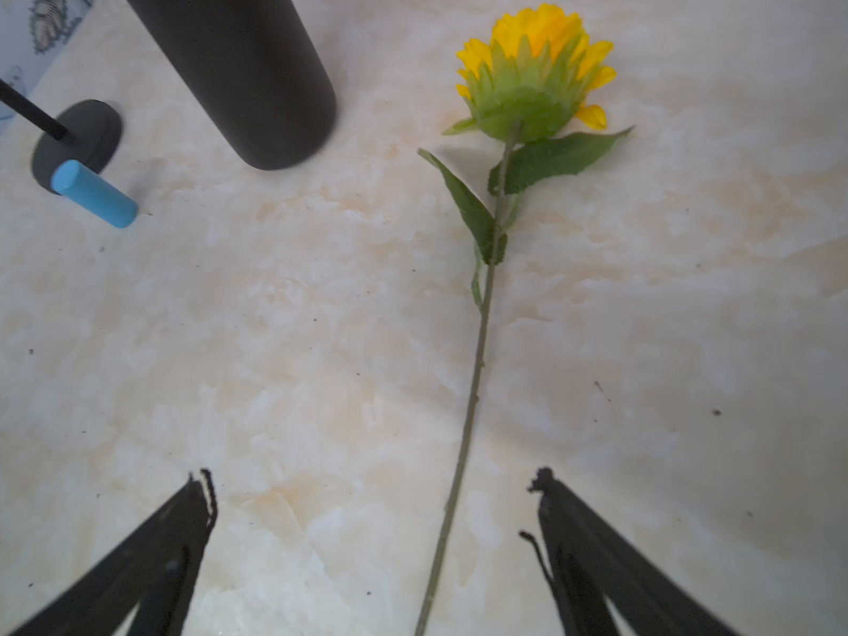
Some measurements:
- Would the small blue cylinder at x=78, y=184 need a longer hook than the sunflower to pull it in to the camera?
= yes
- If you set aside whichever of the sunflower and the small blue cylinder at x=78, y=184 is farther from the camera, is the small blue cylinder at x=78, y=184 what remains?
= no
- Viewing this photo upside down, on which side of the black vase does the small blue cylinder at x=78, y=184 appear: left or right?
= right
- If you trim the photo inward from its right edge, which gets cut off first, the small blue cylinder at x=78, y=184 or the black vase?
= the black vase
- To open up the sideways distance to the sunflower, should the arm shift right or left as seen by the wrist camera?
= left
